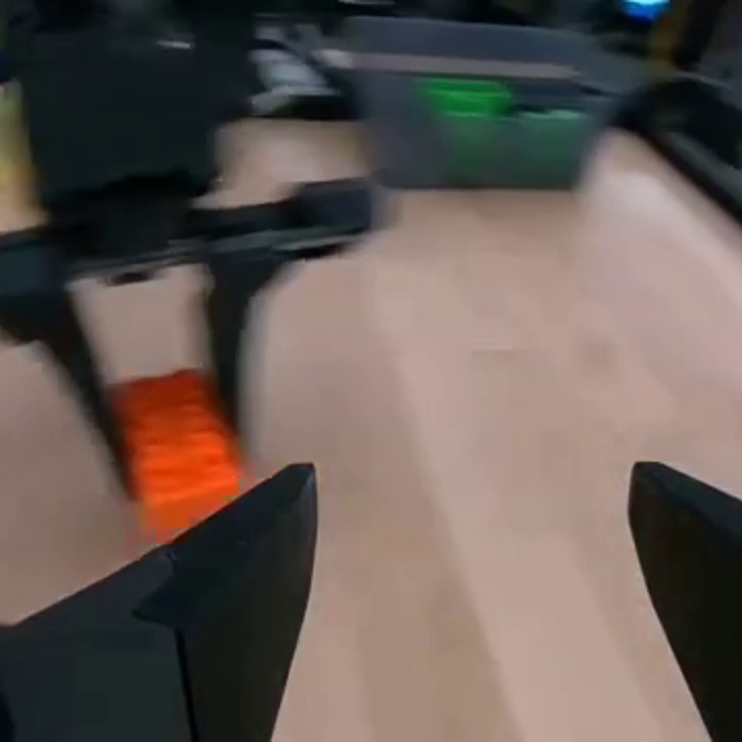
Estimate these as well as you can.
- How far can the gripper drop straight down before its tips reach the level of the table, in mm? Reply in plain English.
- I'd estimate 130 millimeters.
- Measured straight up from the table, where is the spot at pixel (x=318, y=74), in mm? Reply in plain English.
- It's 25 millimeters up.
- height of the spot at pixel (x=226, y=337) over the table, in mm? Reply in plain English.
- Its height is 61 millimeters.
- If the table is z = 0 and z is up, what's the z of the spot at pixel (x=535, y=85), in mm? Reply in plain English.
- It's 38 millimeters up.
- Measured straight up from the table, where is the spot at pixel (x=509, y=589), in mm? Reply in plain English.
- It's 0 millimeters up.
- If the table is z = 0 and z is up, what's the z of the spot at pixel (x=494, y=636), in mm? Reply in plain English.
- Its height is 0 millimeters.
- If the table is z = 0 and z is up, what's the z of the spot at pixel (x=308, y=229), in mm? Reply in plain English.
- Its height is 94 millimeters.
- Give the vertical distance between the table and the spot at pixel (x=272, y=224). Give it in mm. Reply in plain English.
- Its height is 95 millimeters.
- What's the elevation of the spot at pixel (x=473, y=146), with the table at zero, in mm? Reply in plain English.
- It's 34 millimeters up.
